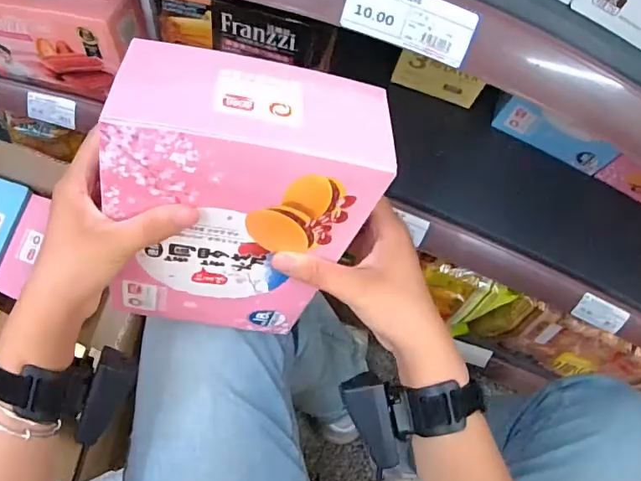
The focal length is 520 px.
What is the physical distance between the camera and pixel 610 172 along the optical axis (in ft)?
2.001

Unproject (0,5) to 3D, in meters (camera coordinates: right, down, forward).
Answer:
(-0.325, -0.260, 0.428)

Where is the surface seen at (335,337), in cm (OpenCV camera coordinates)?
(2.1, 13.3, 70.6)

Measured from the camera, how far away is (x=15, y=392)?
27.1 centimetres

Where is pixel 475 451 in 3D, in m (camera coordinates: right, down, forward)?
(0.111, 0.144, 0.331)

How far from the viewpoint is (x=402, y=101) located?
624 mm

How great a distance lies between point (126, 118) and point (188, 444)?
0.312 meters

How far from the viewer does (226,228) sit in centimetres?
31.6

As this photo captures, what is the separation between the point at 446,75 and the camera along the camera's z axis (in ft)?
1.971

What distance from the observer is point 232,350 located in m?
0.453

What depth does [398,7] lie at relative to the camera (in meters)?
0.288

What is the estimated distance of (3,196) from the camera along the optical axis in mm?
702

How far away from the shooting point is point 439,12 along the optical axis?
11.17 inches
